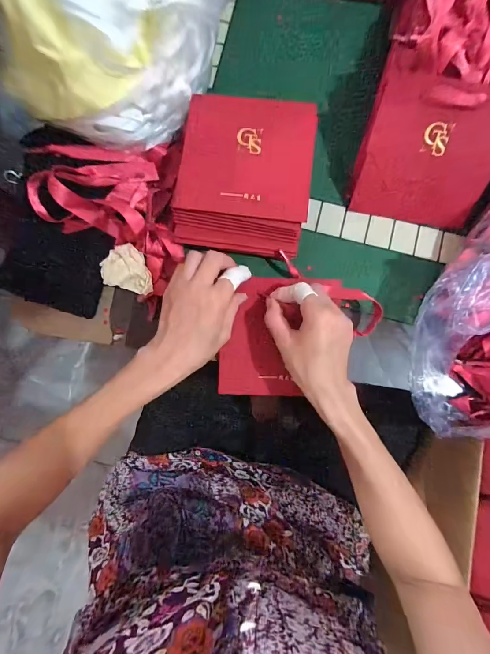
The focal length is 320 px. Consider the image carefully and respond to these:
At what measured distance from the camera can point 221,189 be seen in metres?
0.359

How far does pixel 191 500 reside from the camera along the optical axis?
16.81 inches

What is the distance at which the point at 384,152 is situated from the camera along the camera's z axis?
0.373 m

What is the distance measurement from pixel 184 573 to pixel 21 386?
0.792 meters

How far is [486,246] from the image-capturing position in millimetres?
364

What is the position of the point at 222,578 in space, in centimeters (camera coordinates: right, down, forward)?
(-2.2, 24.3, 31.4)

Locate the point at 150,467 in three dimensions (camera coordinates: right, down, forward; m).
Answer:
(-0.135, 0.201, 0.465)

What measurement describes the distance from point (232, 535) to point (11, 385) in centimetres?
78.6

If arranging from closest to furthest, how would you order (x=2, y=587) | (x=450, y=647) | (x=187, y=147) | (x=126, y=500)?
(x=450, y=647), (x=187, y=147), (x=126, y=500), (x=2, y=587)

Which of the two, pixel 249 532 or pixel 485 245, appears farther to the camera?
pixel 249 532

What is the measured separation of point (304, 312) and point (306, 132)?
200 millimetres

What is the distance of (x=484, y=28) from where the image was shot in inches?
13.56

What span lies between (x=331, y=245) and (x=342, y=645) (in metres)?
0.392

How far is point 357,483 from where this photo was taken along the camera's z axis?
1.131 ft

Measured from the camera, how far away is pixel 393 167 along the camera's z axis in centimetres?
37.9

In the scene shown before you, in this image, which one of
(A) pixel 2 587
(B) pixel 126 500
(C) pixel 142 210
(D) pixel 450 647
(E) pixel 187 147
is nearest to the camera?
(D) pixel 450 647

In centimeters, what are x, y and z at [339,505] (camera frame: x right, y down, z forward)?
(13.7, 25.7, 46.9)

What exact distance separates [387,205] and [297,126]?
145mm

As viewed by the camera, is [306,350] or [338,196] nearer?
[306,350]

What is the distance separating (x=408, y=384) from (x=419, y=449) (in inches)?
6.07

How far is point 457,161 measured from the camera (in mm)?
362

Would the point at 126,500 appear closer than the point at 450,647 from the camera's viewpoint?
No

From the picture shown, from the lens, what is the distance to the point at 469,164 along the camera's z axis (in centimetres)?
36.1
